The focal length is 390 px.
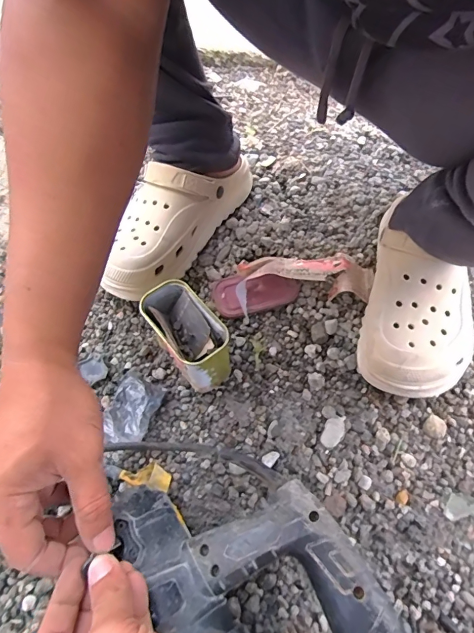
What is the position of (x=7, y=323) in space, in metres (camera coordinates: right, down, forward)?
(-0.148, 0.005, 0.253)

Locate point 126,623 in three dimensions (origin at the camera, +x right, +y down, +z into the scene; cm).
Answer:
(-5.2, 14.5, 18.5)

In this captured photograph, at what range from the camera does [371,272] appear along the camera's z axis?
0.50 m

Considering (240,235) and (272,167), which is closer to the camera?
(240,235)

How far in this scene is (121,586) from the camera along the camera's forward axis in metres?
0.22

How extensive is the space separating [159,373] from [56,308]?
203 millimetres

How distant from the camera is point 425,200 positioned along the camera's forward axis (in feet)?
1.26

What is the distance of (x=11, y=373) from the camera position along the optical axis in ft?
0.83

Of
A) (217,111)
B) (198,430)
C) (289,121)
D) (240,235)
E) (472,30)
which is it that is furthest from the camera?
(289,121)

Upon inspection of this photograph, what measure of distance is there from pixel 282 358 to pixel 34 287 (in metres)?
0.28

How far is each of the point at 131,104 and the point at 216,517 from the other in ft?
1.13

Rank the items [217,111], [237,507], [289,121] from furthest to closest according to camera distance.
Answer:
1. [289,121]
2. [217,111]
3. [237,507]

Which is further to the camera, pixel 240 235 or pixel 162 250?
pixel 240 235

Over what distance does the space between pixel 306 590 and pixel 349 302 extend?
302 millimetres

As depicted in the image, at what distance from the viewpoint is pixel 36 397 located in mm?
242

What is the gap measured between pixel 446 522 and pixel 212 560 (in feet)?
0.73

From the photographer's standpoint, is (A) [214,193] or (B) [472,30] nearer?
(B) [472,30]

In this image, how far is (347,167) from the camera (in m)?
0.61

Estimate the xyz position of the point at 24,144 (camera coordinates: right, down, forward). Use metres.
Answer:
(-0.134, -0.108, 0.247)

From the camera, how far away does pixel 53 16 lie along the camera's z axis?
0.23m

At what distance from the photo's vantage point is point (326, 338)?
457 mm

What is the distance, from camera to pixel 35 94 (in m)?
0.24

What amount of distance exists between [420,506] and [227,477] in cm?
18.1
